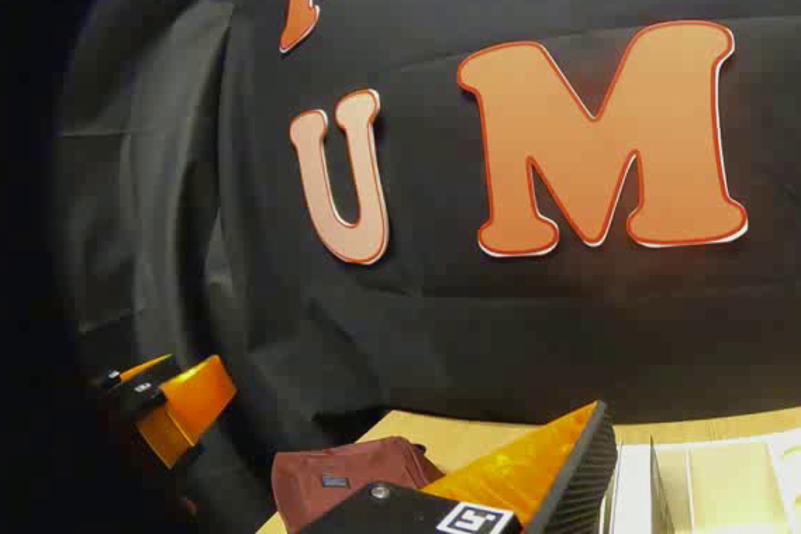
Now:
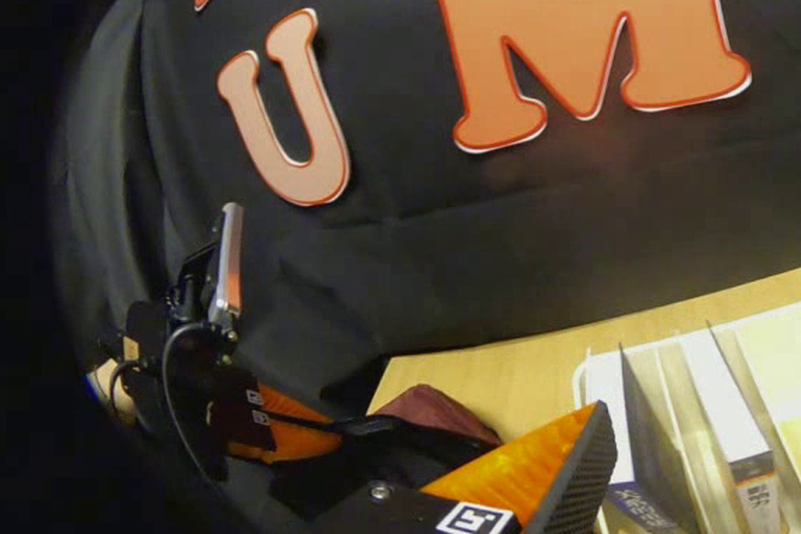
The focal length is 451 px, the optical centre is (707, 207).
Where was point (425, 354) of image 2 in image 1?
[424, 415]
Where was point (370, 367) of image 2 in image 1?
[370, 411]
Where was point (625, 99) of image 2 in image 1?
[629, 232]
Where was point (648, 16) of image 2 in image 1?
[655, 156]
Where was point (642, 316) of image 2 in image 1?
[635, 427]
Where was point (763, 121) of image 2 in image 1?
[761, 266]
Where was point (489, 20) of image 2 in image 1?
[518, 140]
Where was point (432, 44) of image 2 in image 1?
[471, 152]
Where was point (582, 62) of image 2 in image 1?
[593, 192]
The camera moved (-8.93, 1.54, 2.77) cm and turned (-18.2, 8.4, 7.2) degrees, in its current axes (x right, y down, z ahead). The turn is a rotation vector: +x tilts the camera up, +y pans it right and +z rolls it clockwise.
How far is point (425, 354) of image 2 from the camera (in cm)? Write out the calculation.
Match in image 1: (424, 415)
Lens distortion: too large to triangulate
Depth by eye ~ 66.6 cm
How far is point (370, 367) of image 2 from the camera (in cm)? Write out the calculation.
Match in image 1: (370, 411)
Lens distortion: too large to triangulate
Depth by eye ~ 62.3 cm
